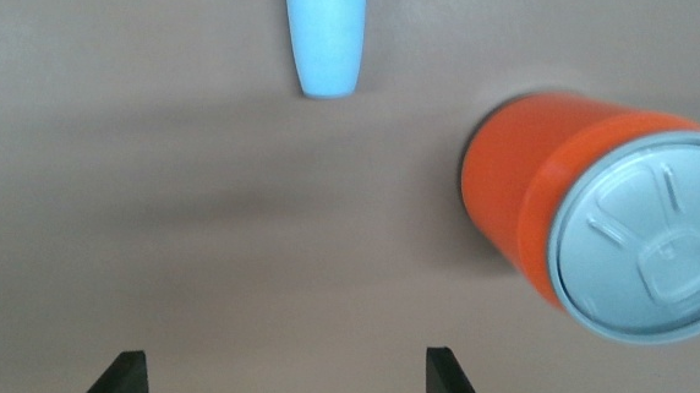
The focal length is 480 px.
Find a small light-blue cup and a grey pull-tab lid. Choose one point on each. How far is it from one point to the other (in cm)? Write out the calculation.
Small light-blue cup: at (324, 6), depth ≈ 41.5 cm
Grey pull-tab lid: at (627, 254), depth ≈ 34.4 cm
Gap across the image ≈ 30.2 cm
Depth gap = 41.5 − 34.4 = 7.1 cm
Distance = √(gap across the image² + depth gap²) = √(30.2² + 7.1²) = 31.0 cm
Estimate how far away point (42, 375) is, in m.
0.62
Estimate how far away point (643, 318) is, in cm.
36.1
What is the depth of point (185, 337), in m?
0.60
